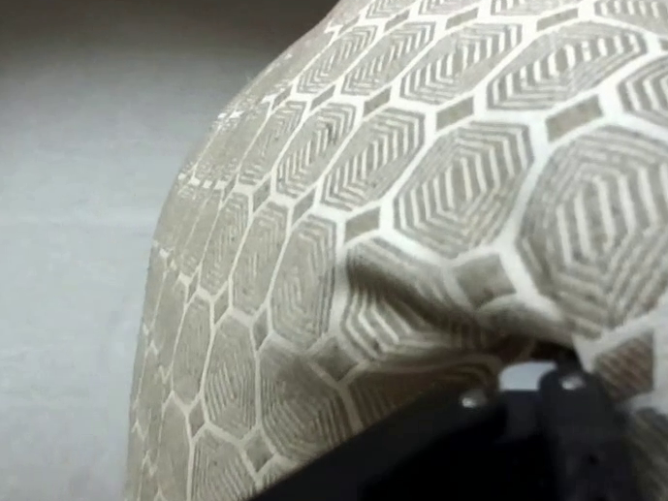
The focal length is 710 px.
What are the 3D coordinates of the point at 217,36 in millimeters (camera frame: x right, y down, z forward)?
(-110, -207, 729)

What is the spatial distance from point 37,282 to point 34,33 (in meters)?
0.250

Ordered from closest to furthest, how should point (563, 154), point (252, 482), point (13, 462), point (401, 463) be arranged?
point (401, 463) < point (563, 154) < point (252, 482) < point (13, 462)

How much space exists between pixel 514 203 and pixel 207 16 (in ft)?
2.134

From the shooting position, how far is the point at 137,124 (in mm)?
722

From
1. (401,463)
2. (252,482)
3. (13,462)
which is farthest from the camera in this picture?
(13,462)

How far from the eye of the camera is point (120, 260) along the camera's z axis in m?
0.692

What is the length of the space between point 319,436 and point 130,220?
1.857 ft

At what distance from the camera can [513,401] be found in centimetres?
12.4

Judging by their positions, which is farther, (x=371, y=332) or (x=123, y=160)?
(x=123, y=160)

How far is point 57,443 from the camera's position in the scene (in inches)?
25.97

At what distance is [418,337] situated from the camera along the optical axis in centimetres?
15.0

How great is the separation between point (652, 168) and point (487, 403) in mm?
55

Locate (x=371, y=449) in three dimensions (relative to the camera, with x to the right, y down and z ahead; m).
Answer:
(0.006, 0.030, 0.105)

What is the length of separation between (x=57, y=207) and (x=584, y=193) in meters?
0.655

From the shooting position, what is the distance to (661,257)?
120 mm

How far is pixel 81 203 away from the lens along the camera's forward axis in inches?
27.99

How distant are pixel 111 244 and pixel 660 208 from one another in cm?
63.1

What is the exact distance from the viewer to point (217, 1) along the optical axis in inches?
29.01

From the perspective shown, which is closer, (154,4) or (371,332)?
(371,332)

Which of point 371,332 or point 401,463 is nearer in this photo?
point 401,463

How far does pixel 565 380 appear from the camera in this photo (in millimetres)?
121

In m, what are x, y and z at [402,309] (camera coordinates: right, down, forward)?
(0.015, 0.013, 0.154)
